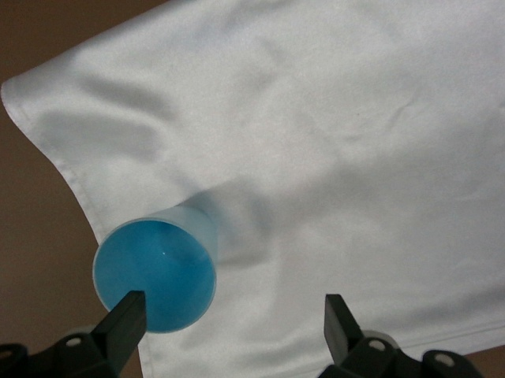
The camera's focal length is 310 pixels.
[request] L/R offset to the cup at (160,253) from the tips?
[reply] Left by 7.2 centimetres.
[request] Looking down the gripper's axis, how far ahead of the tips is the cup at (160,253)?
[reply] Approx. 10.3 centimetres.
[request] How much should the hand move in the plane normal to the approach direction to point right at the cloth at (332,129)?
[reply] Right by 7.1 centimetres; up by 10.5 centimetres.
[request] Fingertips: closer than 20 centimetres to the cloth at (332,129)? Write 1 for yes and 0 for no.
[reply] 1
